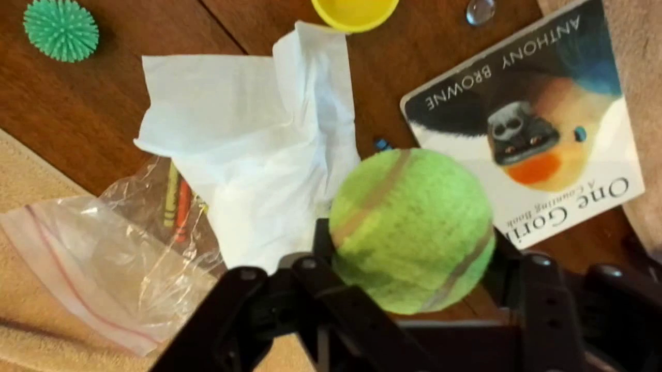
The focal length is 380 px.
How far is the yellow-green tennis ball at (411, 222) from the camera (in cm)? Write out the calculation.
True span ≈ 5.7 cm
Edges: (405, 150), (419, 312)
Apparent span = √((419 - 405)² + (312 - 150)²) = 163 px
Depth = focal length · true span / apparent span = 380 · 5.7 / 163 = 13.3 cm
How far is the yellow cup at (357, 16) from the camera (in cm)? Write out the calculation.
True span ≈ 4.4 cm
Edges: (320, 16), (389, 16)
Apparent span = 389 - 320 = 69 px
Depth = focal length · true span / apparent span = 380 · 4.4 / 69 = 24.2 cm
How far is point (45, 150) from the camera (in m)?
0.290
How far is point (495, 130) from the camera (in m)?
0.306
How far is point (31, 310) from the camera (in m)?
0.329
